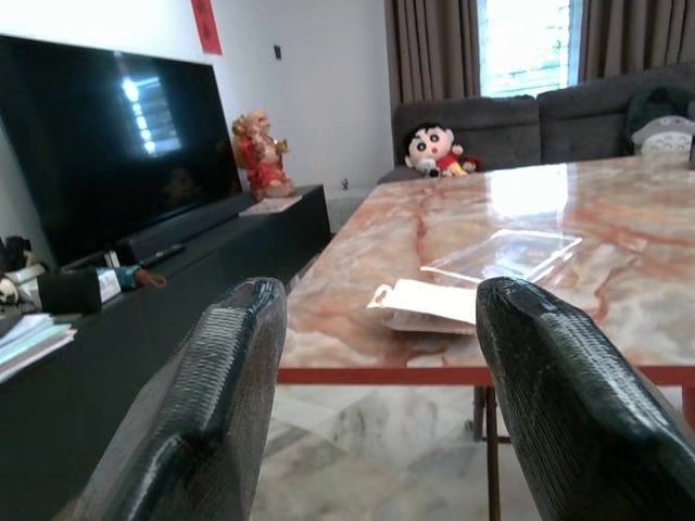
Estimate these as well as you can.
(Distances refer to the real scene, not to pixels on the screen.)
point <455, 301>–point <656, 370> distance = 16.9 cm
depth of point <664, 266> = 47.8 cm
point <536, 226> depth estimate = 67.3 cm
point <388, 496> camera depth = 110.9 cm
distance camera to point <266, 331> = 7.7 cm
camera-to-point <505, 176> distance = 106.5 cm
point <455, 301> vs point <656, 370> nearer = point <656, 370>
